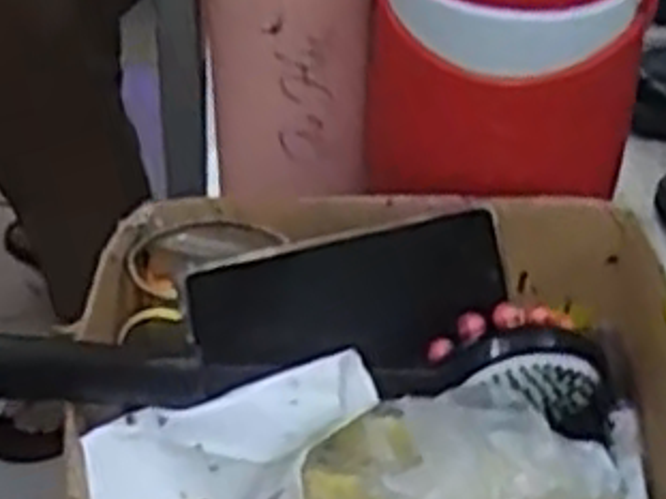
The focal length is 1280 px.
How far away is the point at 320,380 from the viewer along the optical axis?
0.560m

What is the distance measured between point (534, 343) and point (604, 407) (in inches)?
2.11

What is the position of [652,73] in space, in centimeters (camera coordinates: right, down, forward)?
(22.9, -12.6, 90.7)

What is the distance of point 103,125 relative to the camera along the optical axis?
4.611 feet

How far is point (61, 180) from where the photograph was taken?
1.519 m

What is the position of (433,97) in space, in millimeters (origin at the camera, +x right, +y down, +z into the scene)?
(58, -87, 732)

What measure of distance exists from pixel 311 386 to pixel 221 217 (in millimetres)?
127

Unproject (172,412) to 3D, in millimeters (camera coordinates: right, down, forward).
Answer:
(-70, 71, 559)

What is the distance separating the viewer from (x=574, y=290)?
67.0 centimetres

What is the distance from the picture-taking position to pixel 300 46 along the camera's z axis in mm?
675

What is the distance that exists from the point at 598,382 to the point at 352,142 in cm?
19.7

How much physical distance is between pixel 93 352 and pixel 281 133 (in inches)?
8.61

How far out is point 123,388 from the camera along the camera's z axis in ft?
1.803

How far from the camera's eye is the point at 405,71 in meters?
0.725

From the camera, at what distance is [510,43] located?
24.11 inches

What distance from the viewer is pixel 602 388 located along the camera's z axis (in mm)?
611
